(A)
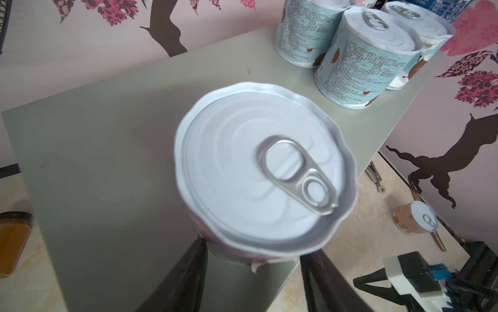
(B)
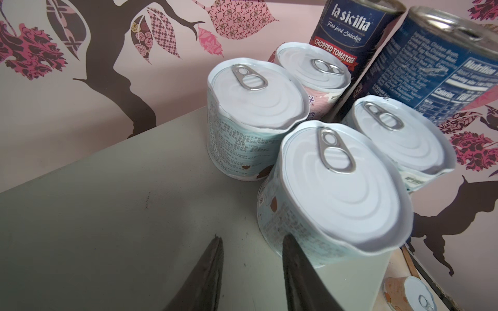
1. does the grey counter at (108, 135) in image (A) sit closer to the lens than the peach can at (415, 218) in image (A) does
Yep.
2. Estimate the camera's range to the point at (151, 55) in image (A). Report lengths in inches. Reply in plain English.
About 16.7 in.
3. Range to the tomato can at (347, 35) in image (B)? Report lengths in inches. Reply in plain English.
Close to 6.8 in.
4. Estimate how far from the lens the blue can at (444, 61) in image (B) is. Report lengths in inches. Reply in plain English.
Around 5.0 in.
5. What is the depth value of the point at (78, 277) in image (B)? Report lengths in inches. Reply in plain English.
Depth: 3.8 in.
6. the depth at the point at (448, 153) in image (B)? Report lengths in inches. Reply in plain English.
The point at (448, 153) in image (B) sits about 5.0 in away.
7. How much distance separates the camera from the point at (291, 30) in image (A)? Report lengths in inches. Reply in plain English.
It's roughly 7.8 in from the lens.
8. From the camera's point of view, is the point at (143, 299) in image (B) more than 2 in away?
Yep.
